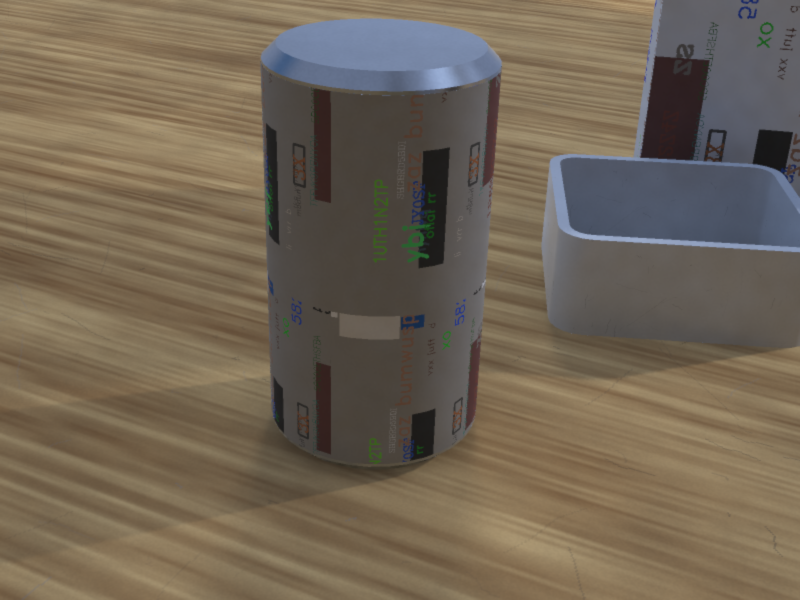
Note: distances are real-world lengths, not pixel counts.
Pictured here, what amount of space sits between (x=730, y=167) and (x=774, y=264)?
3.46 inches

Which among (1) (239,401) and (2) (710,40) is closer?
(1) (239,401)

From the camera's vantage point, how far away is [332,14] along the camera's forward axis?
86.6 centimetres

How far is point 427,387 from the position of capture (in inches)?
11.96

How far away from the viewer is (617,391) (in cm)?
36.1

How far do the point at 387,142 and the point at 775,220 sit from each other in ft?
0.77

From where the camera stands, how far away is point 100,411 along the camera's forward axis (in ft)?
1.12

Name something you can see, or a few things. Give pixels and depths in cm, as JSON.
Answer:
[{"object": "tray", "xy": [672, 271], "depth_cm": 38.1}]

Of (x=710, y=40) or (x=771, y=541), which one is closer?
(x=771, y=541)

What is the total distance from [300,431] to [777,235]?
229mm

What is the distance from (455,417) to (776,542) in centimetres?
9.7

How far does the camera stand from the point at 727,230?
18.31 inches

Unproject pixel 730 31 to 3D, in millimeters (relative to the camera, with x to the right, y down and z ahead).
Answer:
(139, -113, 443)

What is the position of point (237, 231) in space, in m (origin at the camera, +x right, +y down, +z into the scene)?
(-0.073, -0.031, 0.471)

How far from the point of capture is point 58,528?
289 mm

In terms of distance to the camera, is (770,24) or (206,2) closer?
(770,24)

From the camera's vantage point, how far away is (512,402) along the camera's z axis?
0.35 meters

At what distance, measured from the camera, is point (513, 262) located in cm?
45.1
